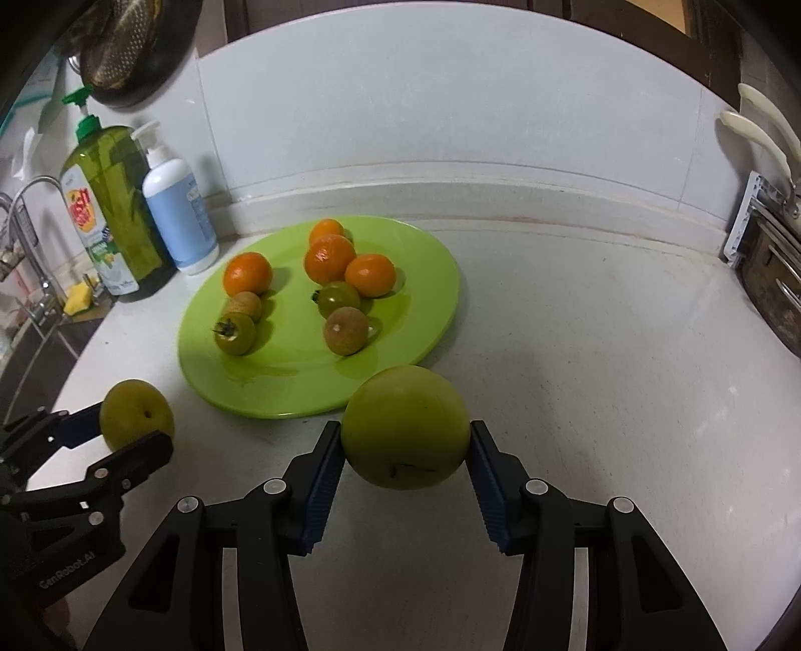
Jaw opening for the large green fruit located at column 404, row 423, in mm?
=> About 45 millimetres.
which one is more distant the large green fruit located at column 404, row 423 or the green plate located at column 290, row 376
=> The green plate.
